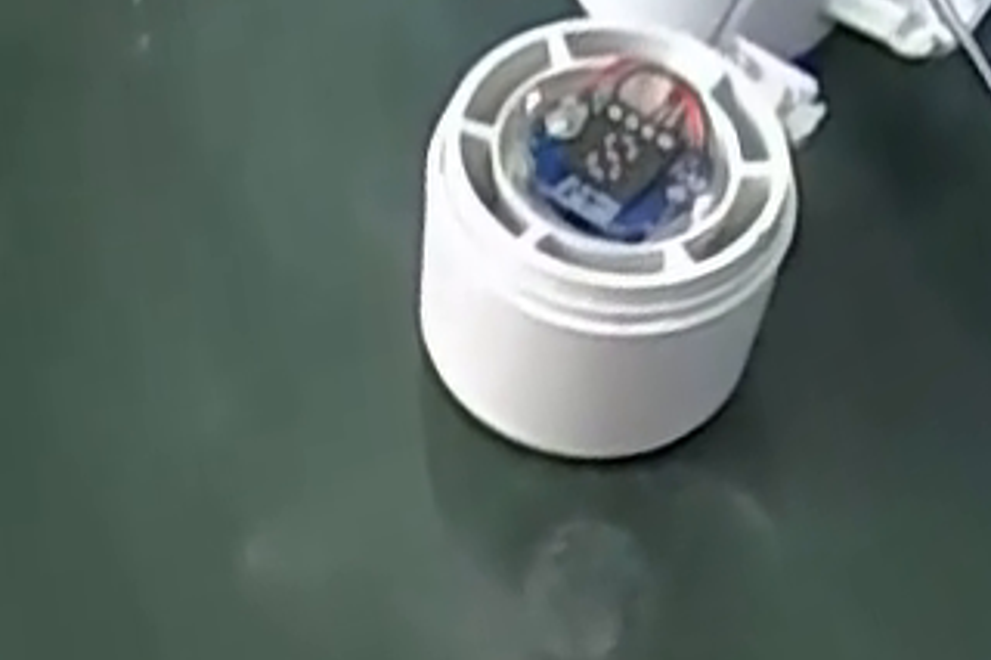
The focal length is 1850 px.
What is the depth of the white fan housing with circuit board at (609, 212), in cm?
31.2
